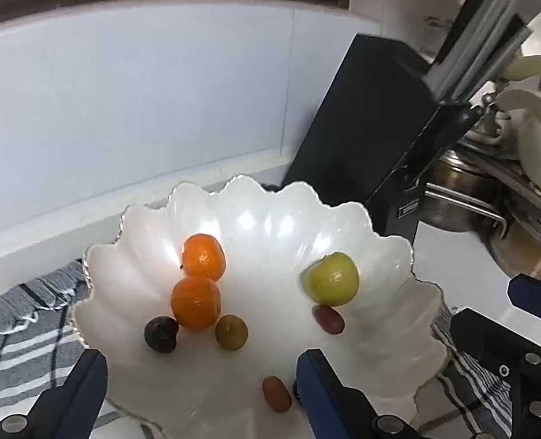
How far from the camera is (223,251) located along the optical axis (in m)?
0.352

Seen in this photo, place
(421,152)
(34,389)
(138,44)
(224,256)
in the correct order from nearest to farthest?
(34,389) → (138,44) → (421,152) → (224,256)

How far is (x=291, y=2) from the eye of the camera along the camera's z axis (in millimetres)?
403

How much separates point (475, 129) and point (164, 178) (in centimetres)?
39.3

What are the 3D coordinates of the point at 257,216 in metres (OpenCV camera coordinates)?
(-0.013, -0.003, 0.366)

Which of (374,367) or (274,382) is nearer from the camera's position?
(274,382)

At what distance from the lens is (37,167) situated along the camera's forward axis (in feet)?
0.896

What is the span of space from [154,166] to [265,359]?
22.9 cm

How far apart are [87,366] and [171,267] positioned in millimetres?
231

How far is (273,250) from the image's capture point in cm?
36.1

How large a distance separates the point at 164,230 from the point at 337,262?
0.160 meters

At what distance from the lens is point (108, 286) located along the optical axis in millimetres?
253

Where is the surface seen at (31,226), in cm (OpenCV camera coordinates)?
(-23.3, 0.1, 29.2)

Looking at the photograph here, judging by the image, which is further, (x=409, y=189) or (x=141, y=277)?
(x=409, y=189)

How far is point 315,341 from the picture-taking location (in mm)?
287

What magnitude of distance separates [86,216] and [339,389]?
0.315 meters

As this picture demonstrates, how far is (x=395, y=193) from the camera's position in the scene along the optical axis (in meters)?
0.339

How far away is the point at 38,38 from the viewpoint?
21.7 centimetres

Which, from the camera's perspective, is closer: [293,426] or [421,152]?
[293,426]

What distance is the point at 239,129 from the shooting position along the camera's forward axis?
1.351 ft

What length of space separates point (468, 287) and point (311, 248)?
0.693 ft

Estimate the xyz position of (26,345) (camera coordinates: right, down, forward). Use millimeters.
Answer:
(-210, 108, 241)

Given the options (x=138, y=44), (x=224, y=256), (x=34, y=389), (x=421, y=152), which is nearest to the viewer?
(x=34, y=389)
